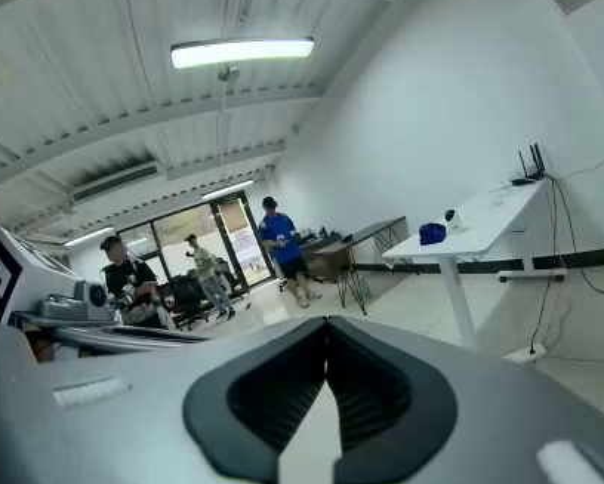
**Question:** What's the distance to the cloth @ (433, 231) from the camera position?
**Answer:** 0.89 meters

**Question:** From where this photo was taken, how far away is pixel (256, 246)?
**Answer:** 5.02 meters

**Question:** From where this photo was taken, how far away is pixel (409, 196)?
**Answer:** 2.06 meters

